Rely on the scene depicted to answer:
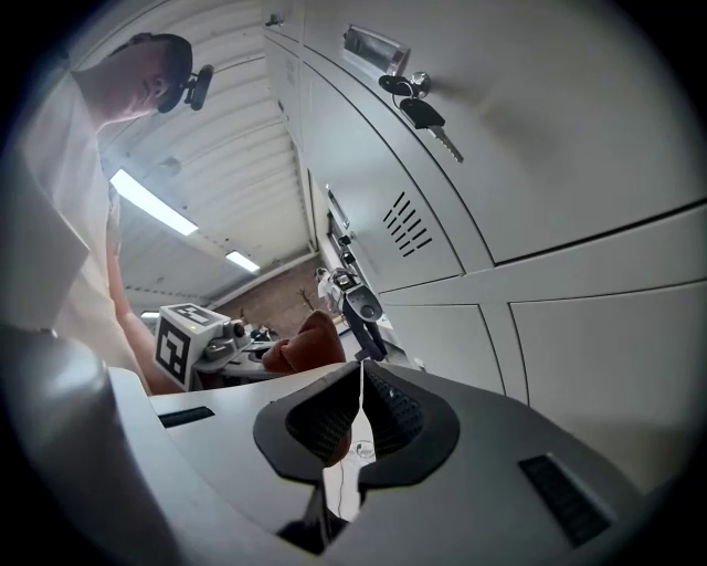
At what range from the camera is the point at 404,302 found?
0.846 ft

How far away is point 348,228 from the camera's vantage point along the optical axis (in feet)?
1.11

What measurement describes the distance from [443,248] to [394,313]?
0.21 m

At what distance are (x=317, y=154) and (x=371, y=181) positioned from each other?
0.21 metres

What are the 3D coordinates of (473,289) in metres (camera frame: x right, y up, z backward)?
(0.097, -0.006, -0.125)

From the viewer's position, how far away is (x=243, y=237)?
9.207 ft

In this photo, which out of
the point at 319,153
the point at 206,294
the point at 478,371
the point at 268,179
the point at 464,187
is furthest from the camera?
the point at 206,294

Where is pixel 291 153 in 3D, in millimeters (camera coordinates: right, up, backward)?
(-848, 1639, -1751)

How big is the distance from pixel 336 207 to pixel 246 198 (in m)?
2.55

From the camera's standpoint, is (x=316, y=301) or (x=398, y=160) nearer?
(x=398, y=160)

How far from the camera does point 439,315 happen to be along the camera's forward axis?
0.19m

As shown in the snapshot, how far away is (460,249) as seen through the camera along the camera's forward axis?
12.1cm

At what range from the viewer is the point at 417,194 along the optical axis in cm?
13.5

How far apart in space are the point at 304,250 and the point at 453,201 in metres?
4.50

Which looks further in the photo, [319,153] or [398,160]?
[319,153]

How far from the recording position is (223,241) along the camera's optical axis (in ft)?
8.48

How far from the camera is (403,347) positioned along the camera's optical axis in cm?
37.3

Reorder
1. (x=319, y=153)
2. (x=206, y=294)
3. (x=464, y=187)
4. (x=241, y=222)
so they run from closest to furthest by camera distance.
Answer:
(x=464, y=187), (x=319, y=153), (x=241, y=222), (x=206, y=294)

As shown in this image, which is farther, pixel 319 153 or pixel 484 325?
pixel 319 153

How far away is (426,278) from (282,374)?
0.18 meters

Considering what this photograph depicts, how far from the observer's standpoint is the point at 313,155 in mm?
323

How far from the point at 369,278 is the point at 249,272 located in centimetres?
447.3

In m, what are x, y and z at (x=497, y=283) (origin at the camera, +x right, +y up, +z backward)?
(0.101, -0.002, -0.101)
